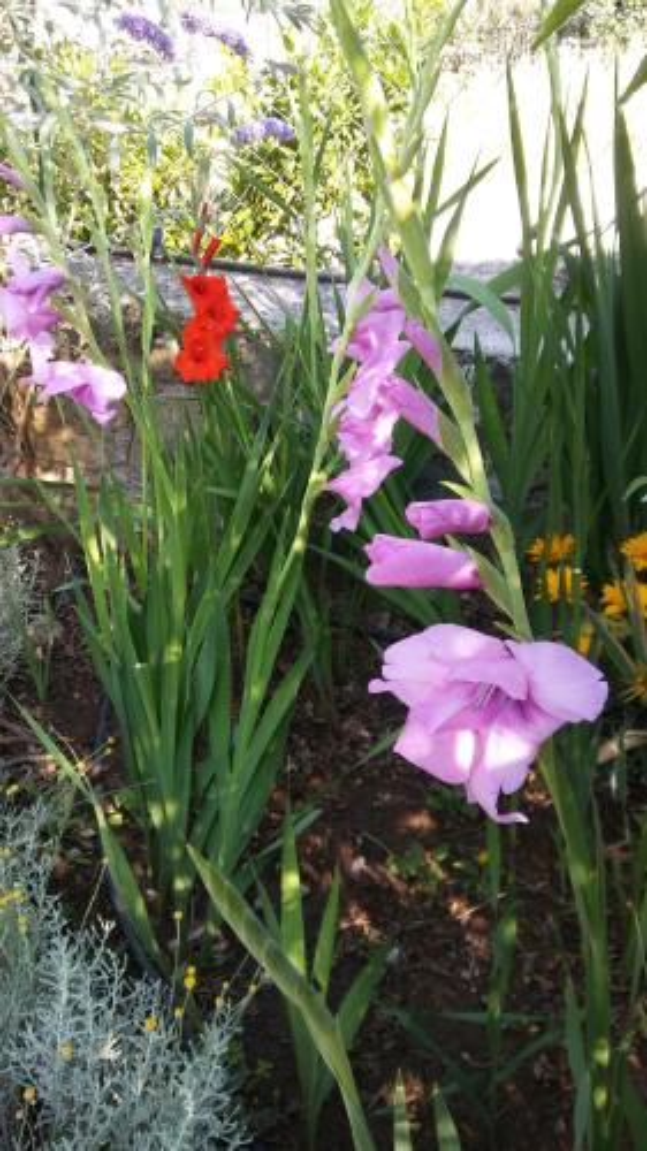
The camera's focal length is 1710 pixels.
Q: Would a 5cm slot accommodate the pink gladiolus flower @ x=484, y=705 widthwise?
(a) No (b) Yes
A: (a)
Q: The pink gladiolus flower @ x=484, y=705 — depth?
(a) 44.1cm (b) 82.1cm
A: (b)
